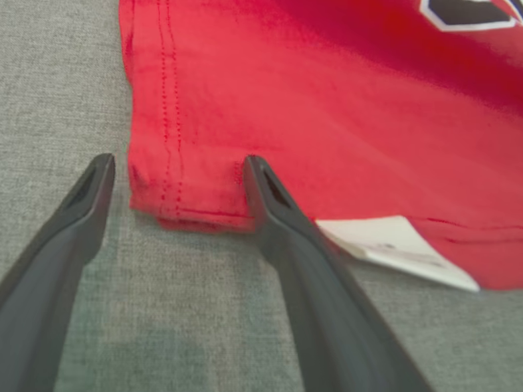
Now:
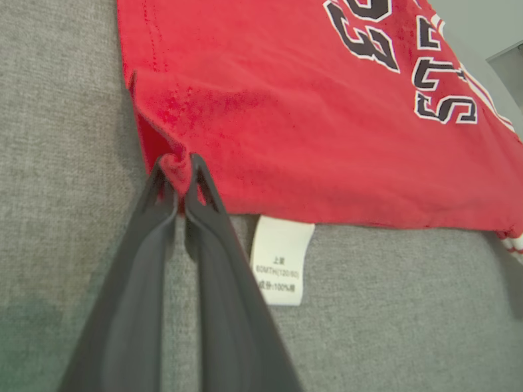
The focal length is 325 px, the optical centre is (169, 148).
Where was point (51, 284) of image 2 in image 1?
[160, 374]
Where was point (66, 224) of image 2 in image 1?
[169, 317]
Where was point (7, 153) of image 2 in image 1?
[117, 255]
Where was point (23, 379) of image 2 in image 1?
out of view
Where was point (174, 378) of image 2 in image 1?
out of view
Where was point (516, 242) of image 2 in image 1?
out of view
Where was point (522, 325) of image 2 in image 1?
out of view
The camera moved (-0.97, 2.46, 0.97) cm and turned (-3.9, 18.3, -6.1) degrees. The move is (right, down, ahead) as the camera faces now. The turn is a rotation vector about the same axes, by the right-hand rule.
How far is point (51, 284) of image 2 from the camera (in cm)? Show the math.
In image 1: (160, 374)
Lens distortion: small
Without the rotation = (160, 374) rotated by (3.9, -18.3, 6.1) degrees = (30, 350)
Shift in y = 350 − 284 = 66 px
Pixels from centre = 350 − 148 = 202 px
Depth = (focal length × move down − pixels from centre × move ahead) ÷ shift = (325 × 2.46 − 202 × 0.97) ÷ 66 = (799.5 − 195.94) ÷ 66 = 603.56 ÷ 66 = 9.1 cm
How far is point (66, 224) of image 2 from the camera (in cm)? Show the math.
In image 1: (169, 317)
Lens distortion: small
Without the rotation = (169, 317) rotated by (3.9, -18.3, 6.1) degrees = (46, 292)
Shift in y = 292 − 224 = 68 px
Pixels from centre = 292 − 148 = 144 px
Depth = (focal length × move down − pixels from centre × move ahead) ÷ shift = (325 × 2.46 − 144 × 0.97) ÷ 68 = (799.5 − 139.68) ÷ 68 = 659.82 ÷ 68 = 9.7 cm
